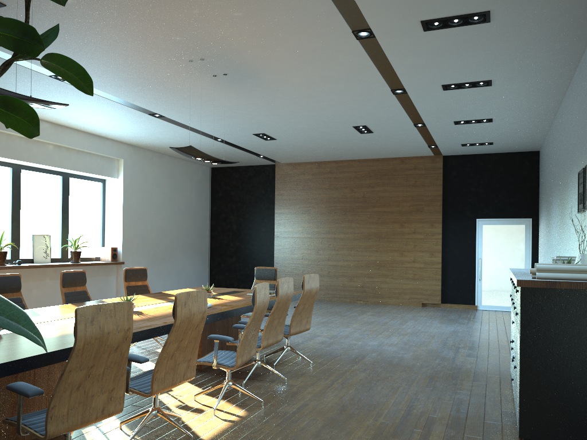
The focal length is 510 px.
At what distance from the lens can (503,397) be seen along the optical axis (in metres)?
4.99

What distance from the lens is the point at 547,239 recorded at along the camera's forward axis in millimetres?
9729

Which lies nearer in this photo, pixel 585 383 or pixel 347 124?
pixel 585 383

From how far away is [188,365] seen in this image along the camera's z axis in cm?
396

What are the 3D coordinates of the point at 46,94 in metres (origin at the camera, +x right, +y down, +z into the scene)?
(-3.77, -2.26, 7.73)

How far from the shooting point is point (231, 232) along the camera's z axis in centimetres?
1455

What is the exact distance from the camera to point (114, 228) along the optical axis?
1145 cm

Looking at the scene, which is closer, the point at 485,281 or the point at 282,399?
the point at 282,399

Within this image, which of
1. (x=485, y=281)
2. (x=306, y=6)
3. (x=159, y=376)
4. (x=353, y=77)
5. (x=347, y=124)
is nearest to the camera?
(x=159, y=376)

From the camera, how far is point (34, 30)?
160 centimetres

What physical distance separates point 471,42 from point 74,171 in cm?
795

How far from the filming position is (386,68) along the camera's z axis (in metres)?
6.40

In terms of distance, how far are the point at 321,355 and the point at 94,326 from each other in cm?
435

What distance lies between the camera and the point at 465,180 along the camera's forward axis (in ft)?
40.1

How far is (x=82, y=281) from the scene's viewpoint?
6426 millimetres

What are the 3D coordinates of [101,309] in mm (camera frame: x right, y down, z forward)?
(-1096, 374, 2894)

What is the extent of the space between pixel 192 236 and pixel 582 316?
449 inches

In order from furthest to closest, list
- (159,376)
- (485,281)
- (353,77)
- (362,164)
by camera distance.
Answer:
1. (362,164)
2. (485,281)
3. (353,77)
4. (159,376)

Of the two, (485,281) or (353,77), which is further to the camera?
(485,281)

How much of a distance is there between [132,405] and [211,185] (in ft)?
35.2

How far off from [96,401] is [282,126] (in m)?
7.32

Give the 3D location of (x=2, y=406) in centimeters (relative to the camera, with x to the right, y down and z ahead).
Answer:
(-203, 114, 354)

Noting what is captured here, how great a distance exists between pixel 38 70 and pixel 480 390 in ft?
21.7
